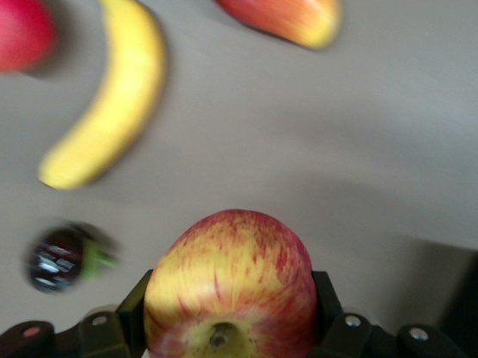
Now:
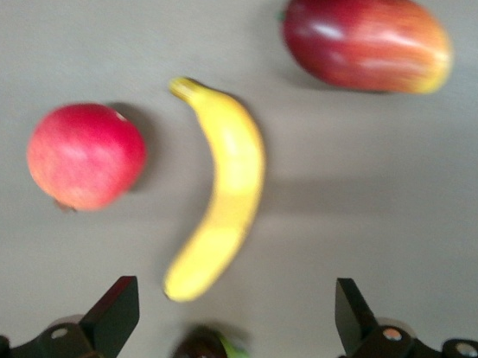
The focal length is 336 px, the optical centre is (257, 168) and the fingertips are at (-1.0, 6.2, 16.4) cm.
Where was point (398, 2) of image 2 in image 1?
out of view
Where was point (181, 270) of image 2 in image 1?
[62, 158]
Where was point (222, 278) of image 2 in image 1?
[102, 179]
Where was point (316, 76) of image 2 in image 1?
[220, 5]
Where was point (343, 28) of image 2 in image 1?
out of view
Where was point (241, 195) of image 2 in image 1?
[130, 99]
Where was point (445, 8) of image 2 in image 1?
out of view
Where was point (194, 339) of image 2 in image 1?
[60, 232]
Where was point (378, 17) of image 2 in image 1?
out of view
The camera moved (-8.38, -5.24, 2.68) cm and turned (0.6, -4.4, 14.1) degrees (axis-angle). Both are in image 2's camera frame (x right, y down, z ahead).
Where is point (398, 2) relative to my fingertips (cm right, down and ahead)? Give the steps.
Same point in image 1: out of view, so can't triangulate
Depth by eye ≈ 21.4 cm
Right of the camera ≈ 9.1 cm
Down from the camera ≈ -10.7 cm
From the fingertips = (right, down, depth) - fingertips = (9.1, -10.7, 21.4) - (-1.0, 6.2, 16.4) = (10.1, -16.9, 5.0) cm
Is that point where the fingertips would close? no
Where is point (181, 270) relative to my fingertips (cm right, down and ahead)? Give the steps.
Same point in image 1: (62, 158)
Lens distortion: small
With the camera's turn undone = (62, 158) rotated by (-0.6, 4.4, -14.1) degrees = (98, 205)
Disparity in x = 98 - 181 = -83 px
Pixels from centre = 98 - 257 = -159 px
Depth = (focal length * move right - pixels from centre * move ahead) / disparity = (336 * (-8.38) - (-159) * 2.68) / (-83) = (-2815.68 - (-426.12)) / (-83) = -2389.56 / (-83) = 28.8 cm
Right of the camera = (x - centre x) * depth / focal length = (181 - 257) * 28.8 / 336 = -6.5 cm
Down from the camera = (y - centre y) * depth / focal length = (270 - 168) * 28.8 / 336 = 8.7 cm
From the fingertips = (right, down, depth) - fingertips = (-6.5, 8.7, 28.8) - (-1.0, 6.2, 16.4) = (-5.5, 2.5, 12.4) cm
Is that point where the fingertips would close? no
